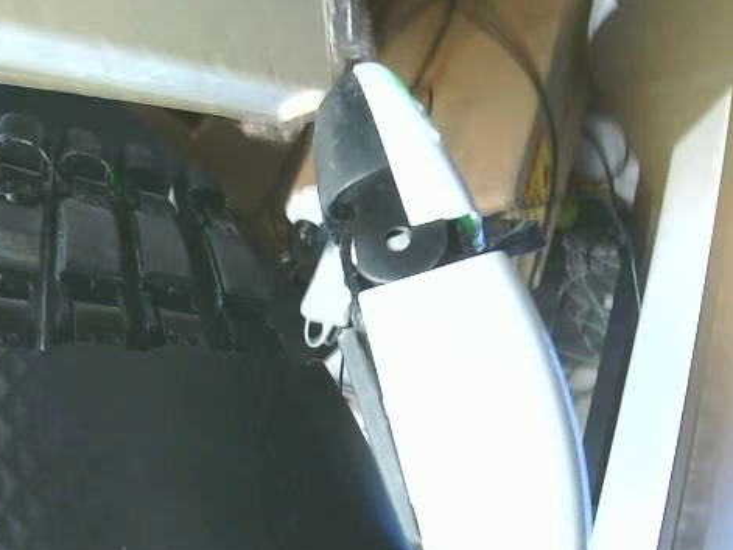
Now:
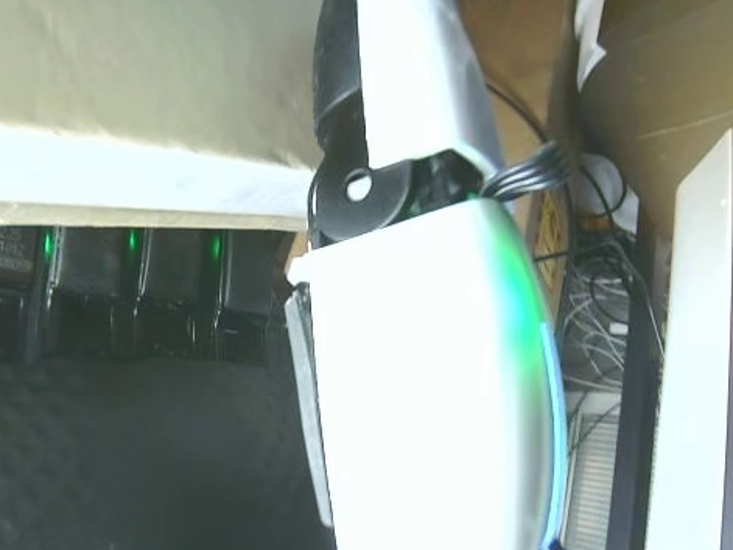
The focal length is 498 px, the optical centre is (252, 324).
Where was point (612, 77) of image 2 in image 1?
[622, 31]
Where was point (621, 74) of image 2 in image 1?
[631, 28]
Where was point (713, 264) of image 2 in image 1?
[698, 222]
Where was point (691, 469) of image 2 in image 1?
[655, 414]
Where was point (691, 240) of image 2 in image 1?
[681, 200]
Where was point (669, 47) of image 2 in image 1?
[679, 2]
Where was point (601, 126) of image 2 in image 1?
[606, 83]
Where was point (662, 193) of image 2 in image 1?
[658, 156]
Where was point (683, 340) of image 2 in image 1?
[662, 295]
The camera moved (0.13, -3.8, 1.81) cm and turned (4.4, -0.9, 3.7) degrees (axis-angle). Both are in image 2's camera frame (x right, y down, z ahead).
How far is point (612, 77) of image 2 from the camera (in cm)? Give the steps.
Match in image 1: (622, 31)
Lens distortion: too large to triangulate
Depth: about 50.5 cm
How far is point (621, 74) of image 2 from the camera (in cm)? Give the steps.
Match in image 1: (631, 28)
Lens distortion: too large to triangulate
Depth: about 49.5 cm
